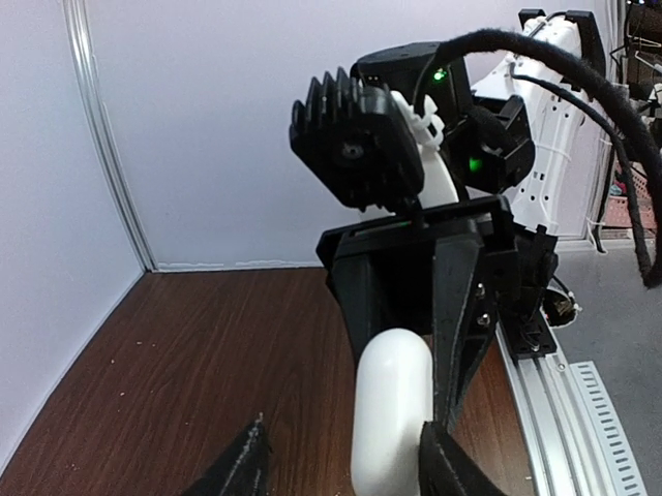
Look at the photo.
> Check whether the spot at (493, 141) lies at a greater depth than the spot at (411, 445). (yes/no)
Yes
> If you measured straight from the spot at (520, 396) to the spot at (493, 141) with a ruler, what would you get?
0.310 meters
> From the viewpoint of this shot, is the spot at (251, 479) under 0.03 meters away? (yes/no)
No
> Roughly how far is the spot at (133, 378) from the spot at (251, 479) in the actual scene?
0.495 meters
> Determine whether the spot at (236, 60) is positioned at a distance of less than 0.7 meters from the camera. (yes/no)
Yes
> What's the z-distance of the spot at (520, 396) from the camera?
0.363 meters
